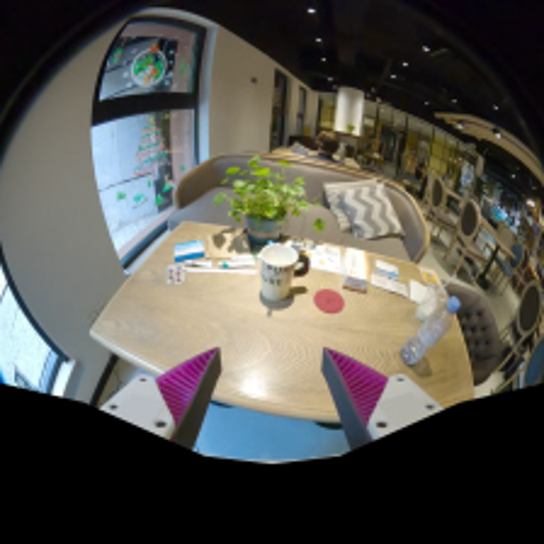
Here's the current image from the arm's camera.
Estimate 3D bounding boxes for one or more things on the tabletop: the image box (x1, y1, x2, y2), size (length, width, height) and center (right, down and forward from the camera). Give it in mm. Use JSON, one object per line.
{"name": "white mug", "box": [260, 243, 311, 301], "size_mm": [123, 94, 131], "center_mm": [24, 8, 556]}

